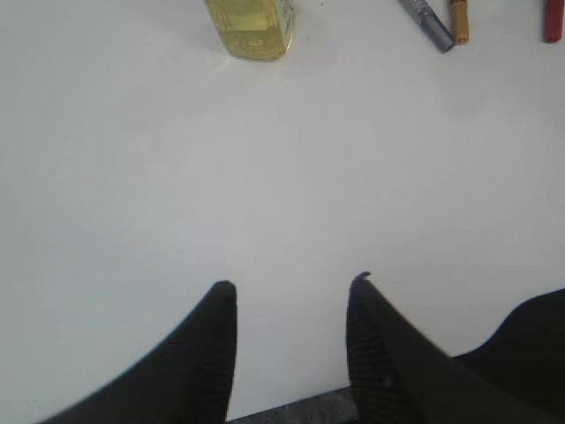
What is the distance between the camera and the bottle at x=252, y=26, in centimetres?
34.9 centimetres

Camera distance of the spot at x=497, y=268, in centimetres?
34.1 centimetres

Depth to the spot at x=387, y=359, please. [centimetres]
8.0 centimetres

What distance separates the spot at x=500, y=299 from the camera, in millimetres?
337 millimetres

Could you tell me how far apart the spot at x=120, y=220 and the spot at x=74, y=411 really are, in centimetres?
33.4 centimetres

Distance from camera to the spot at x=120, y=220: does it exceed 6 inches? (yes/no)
yes

